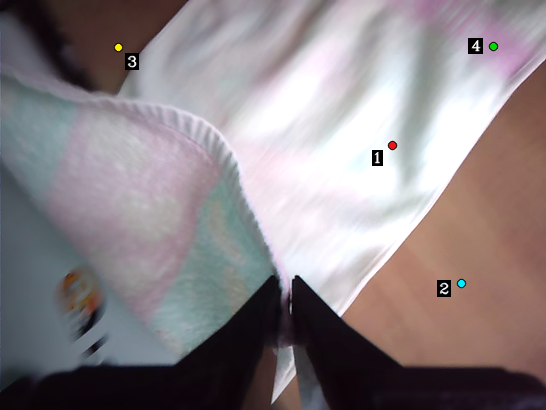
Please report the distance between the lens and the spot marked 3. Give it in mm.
322 mm
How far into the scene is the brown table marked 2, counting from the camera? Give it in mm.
230 mm
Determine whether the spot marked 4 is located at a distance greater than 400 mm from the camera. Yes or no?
no
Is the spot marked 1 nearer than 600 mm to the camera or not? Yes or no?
yes
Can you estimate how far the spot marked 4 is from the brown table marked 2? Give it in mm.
143 mm
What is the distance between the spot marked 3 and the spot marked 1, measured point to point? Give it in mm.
238 mm
